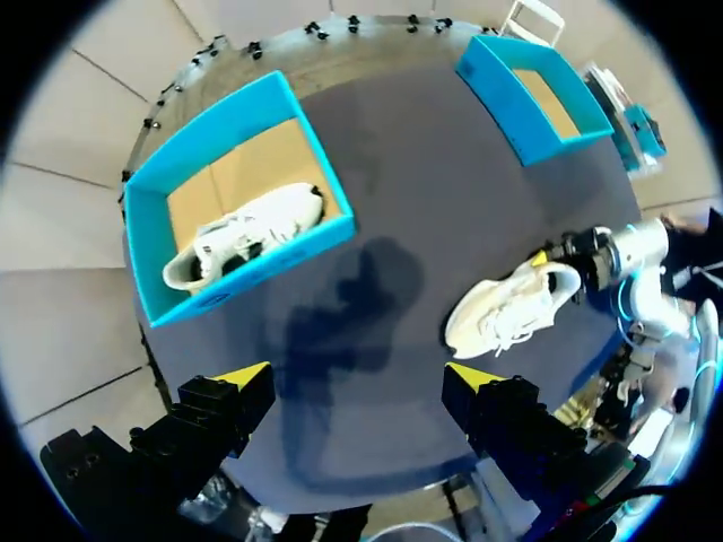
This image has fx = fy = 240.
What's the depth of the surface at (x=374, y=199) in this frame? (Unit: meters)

0.407 m

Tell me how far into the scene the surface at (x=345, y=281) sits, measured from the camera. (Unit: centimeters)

41.2 cm

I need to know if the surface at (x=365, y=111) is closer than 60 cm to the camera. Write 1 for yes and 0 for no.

1

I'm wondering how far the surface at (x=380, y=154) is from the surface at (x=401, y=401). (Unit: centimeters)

47.5 cm

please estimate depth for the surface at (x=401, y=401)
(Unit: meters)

0.417 m

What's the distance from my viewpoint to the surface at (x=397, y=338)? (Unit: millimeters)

414 mm

